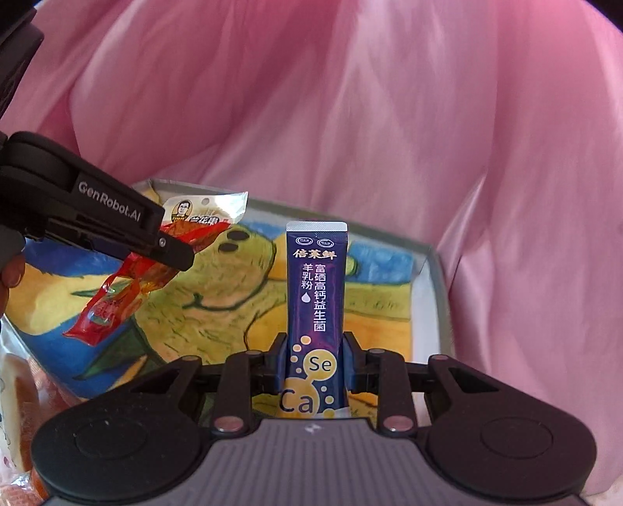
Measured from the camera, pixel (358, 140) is 25.6 cm away.
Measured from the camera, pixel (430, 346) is 17.9 cm away.
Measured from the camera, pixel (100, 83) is 20.1 cm away.
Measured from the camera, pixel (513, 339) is 21.1 cm away.
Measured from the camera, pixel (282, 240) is 28.2 cm away.
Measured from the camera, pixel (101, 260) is 21.9 cm away.
